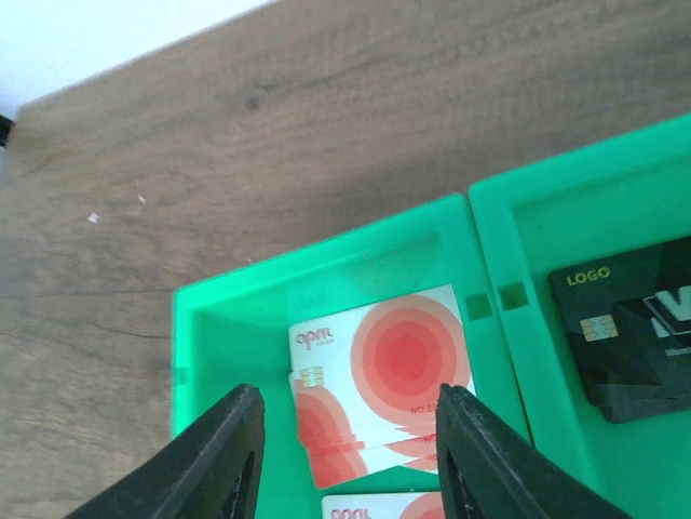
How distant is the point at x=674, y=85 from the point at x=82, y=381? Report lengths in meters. Straight-line distance, the point at x=82, y=381 to the point at x=674, y=85: 0.395 m.
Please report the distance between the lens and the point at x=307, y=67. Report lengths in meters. The point at x=307, y=67 appears at a camera distance of 0.289 m.
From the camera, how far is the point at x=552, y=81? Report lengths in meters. The estimated depth of the point at x=552, y=81 from the camera is 0.205 m.
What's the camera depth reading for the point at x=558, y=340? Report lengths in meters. The distance between the camera and the point at x=558, y=340 comes out to 0.168 m.
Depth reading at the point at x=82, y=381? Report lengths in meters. The point at x=82, y=381 appears at a camera distance of 0.309 m.
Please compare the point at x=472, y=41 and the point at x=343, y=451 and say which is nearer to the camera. Of the point at x=472, y=41 and the point at x=343, y=451, the lower depth value goes to the point at x=343, y=451.
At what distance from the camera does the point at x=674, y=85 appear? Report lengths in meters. Along the camera's viewing axis, the point at x=674, y=85 is 0.179 m out.
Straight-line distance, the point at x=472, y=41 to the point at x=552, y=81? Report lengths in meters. The point at x=552, y=81 lies at a distance from the point at x=472, y=41 of about 0.053 m.
